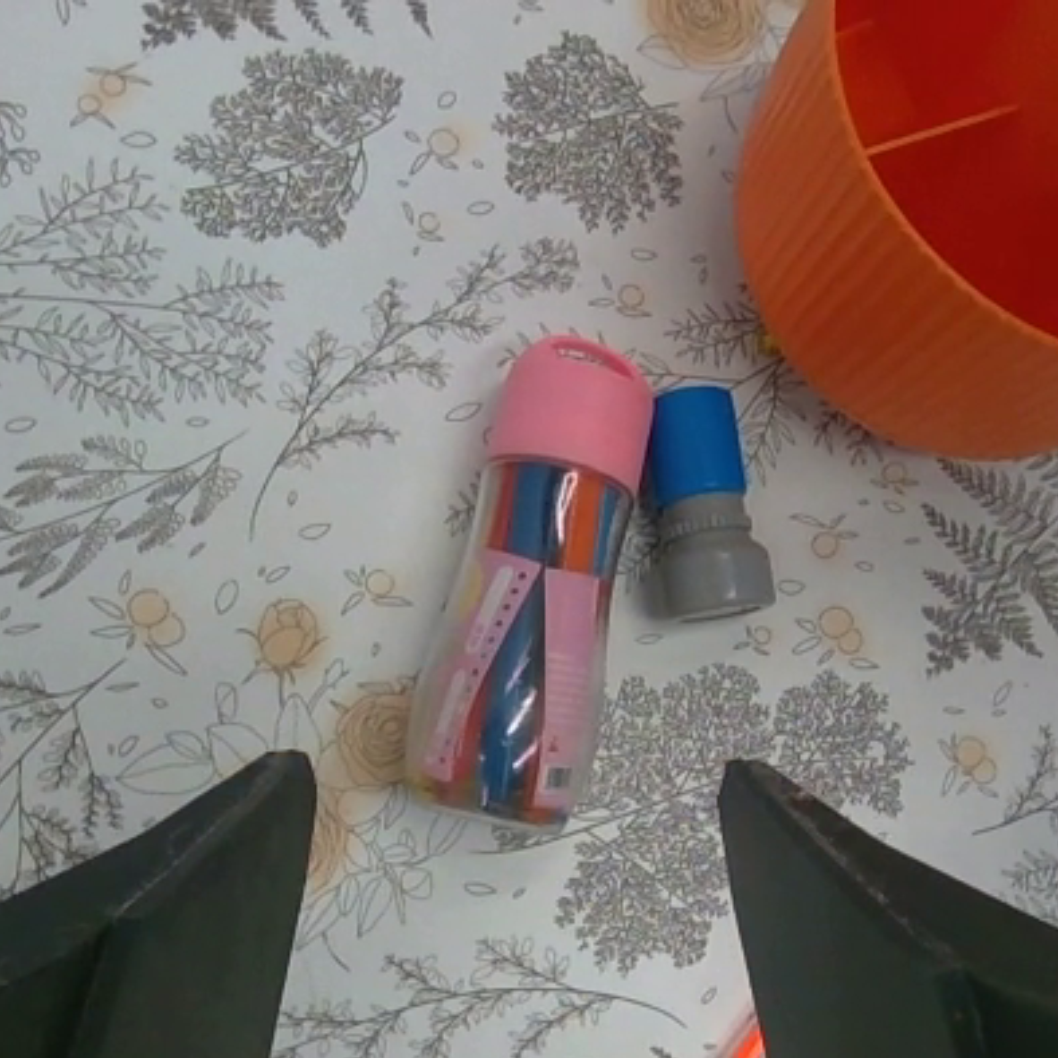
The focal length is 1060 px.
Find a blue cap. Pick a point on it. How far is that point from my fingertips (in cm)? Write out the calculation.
Where the fingertips would meet: pixel (514, 781), depth: about 14.9 cm
Blue cap: pixel (696, 441), depth: about 29.4 cm
Forward = object depth - fingertip depth = 29.4 - 14.9 = 14.5 cm
Right of the fingertips: about 4.9 cm
Down from the fingertips: about -7.7 cm
Straight-line distance = sqrt(forward^2 + right^2 + down^2) = sqrt(14.5^2 + 4.9^2 + (-7.7)^2) = 17.1 cm
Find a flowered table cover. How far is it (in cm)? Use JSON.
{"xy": [111, 315], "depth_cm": 29.5}
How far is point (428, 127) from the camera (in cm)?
31.4
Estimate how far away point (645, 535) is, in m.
0.32
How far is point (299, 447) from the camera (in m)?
0.30
